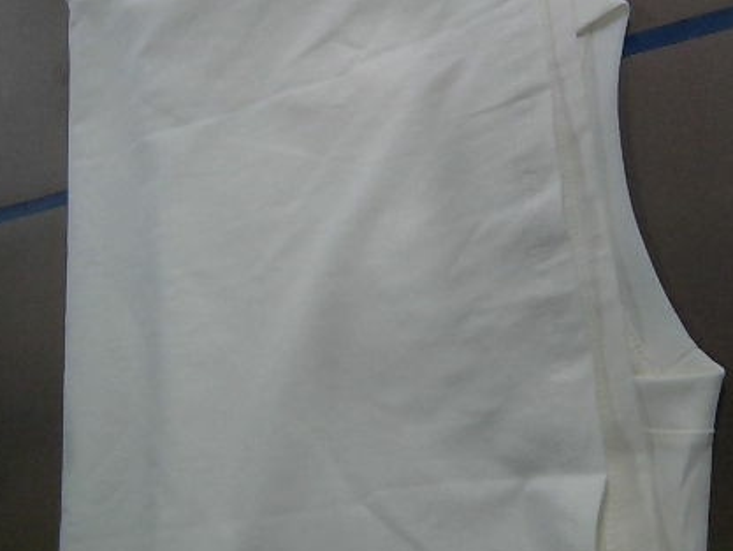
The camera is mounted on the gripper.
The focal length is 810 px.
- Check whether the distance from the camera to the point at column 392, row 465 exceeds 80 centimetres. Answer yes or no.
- No.
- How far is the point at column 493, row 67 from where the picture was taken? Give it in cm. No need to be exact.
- Somewhere near 38 centimetres.
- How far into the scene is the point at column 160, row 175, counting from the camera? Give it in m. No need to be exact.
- It's roughly 0.47 metres from the lens.
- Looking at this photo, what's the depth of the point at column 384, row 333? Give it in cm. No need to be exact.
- 38 centimetres from the camera.
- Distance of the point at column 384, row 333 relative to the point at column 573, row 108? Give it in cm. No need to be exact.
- Straight line: 13 centimetres.
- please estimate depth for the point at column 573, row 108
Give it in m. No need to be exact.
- Roughly 0.35 metres.
